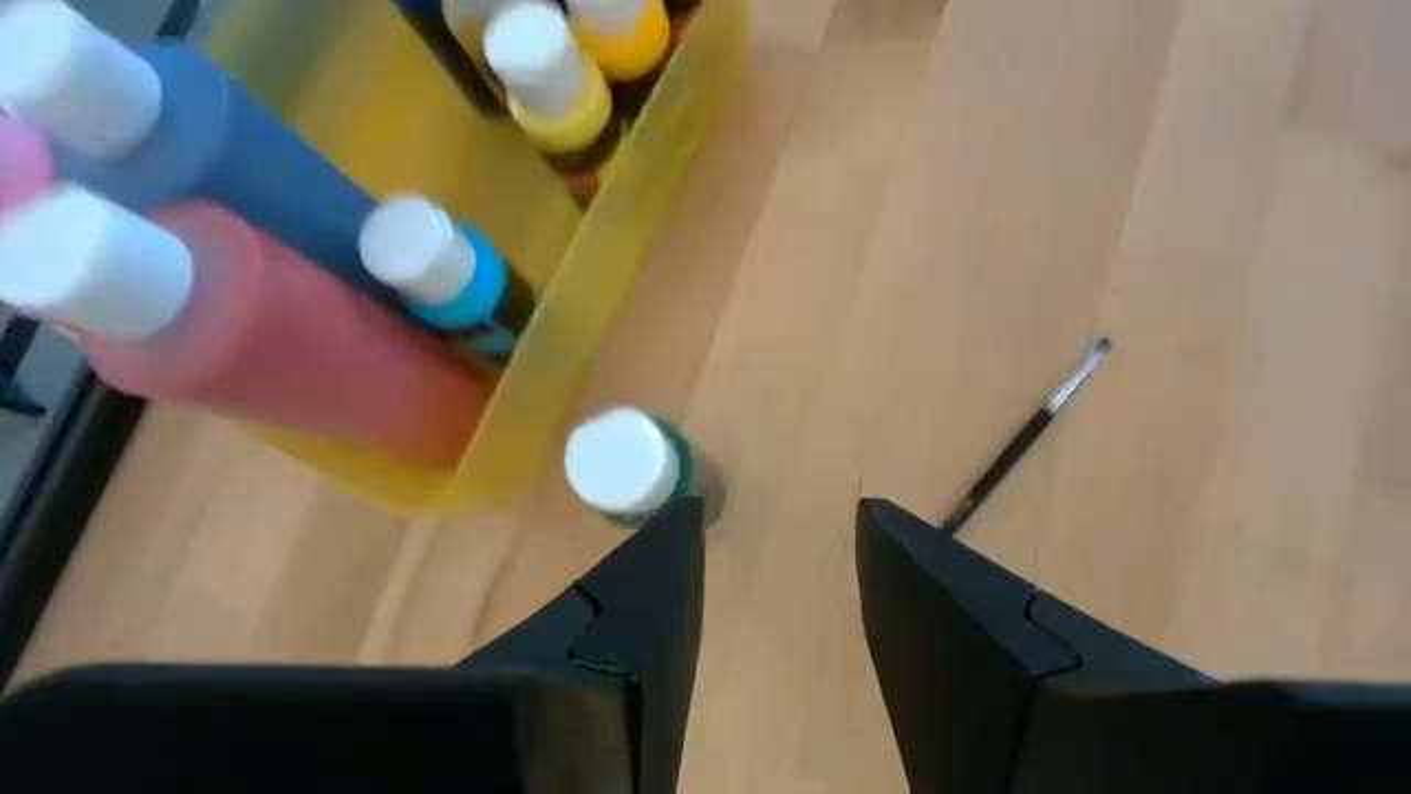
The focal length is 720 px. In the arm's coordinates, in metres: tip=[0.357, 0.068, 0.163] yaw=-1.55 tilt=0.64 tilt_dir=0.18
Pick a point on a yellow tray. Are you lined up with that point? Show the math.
Yellow tray: at (336, 65)
Where the gripper would land if lowered vertically: (793, 577)
Error right in the picture ≈ -0.213 m
Error up in the picture ≈ 0.244 m
Picture right, in the arm's axes = (cos(yaw), sin(yaw)) = (cos(-1.55), sin(-1.55)) = (0.021, -1.000)
Picture up, in the arm's axes = (-sin(yaw), cos(yaw)) = (1.000, 0.021)
Move = error right · picture right + error up · picture up = -0.213 · (0.021, -1.000) + 0.244 · (1.000, 0.021) = (0.240, 0.218) m
Target = tip + move = (0.357, 0.068) + (0.240, 0.218) = (0.597, 0.286) m
Length of the move = √(0.240² + 0.218²) = 0.324 m
Lined up (within 0.02 m)? 0.324 ≥ 0.02, so no
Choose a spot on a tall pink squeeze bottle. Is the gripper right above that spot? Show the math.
Tall pink squeeze bottle: at (223, 327)
Where the gripper would land if lowered vertically: (793, 577)
Error right in the picture ≈ -0.128 m
Error up in the picture ≈ 0.052 m
Picture right, in the arm's axes = (cos(yaw), sin(yaw)) = (cos(-1.55), sin(-1.55)) = (0.021, -1.000)
Picture up, in the arm's axes = (-sin(yaw), cos(yaw)) = (1.000, 0.021)
Move = error right · picture right + error up · picture up = -0.128 · (0.021, -1.000) + 0.052 · (1.000, 0.021) = (0.049, 0.129) m
Target = tip + move = (0.357, 0.068) + (0.049, 0.129) = (0.406, 0.197) m
Length of the move = √(0.049² + 0.129²) = 0.138 m
Lined up (within 0.02 m)? 0.138 ≥ 0.02, so no
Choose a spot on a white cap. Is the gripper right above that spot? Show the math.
White cap: at (95, 265)
Where the gripper would land if lowered vertically: (793, 577)
Error right in the picture ≈ -0.136 m
Error up in the picture ≈ 0.055 m
Picture right, in the arm's axes = (cos(yaw), sin(yaw)) = (cos(-1.55), sin(-1.55)) = (0.021, -1.000)
Picture up, in the arm's axes = (-sin(yaw), cos(yaw)) = (1.000, 0.021)
Move = error right · picture right + error up · picture up = -0.136 · (0.021, -1.000) + 0.055 · (1.000, 0.021) = (0.052, 0.137) m
Target = tip + move = (0.357, 0.068) + (0.052, 0.137) = (0.409, 0.205) m
Length of the move = √(0.052² + 0.137²) = 0.147 m
Lined up (within 0.02 m)? 0.147 ≥ 0.02, so no
